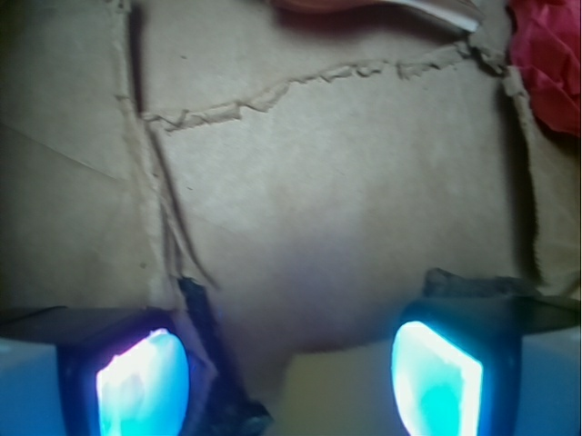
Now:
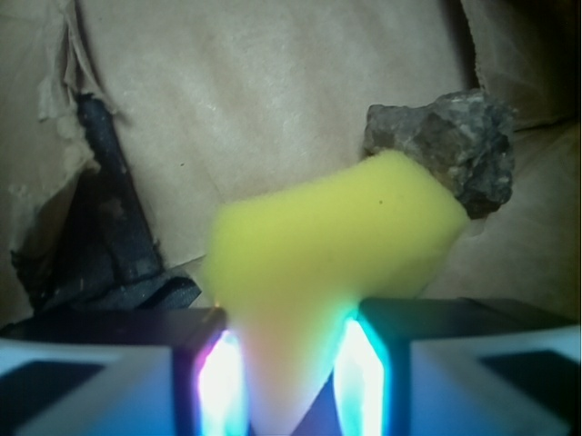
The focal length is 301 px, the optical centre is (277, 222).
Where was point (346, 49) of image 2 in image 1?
[413, 221]
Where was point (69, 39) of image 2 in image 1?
[168, 224]
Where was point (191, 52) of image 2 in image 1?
[273, 225]
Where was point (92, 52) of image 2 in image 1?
[184, 221]
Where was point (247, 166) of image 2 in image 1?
[317, 325]
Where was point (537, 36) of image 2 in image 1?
out of view
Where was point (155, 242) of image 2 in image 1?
[237, 380]
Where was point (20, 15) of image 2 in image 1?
[106, 173]
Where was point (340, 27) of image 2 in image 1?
[409, 200]
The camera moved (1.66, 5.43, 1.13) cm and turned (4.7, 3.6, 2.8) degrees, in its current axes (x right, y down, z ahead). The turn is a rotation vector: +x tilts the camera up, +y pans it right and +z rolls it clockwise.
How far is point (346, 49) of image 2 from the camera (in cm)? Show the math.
Match in image 1: (413, 221)
Lens distortion: small
Without the rotation = (413, 221) rotated by (-4.7, -3.6, -2.8) degrees = (391, 239)
Parallax in y = 239 - 49 = 190 px
Pixels from centre = 239 - 222 = 17 px
Depth = (focal length × move down - pixels from centre × move ahead) / parallax = (301 × 5.43 - 17 × 1.13) / 190 = (1634.43 - 19.21) / 190 = 1615.22 / 190 = 8.5 cm
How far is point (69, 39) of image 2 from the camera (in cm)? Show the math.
Match in image 1: (168, 224)
Lens distortion: too large to triangulate
Depth ≈ 6.9 cm
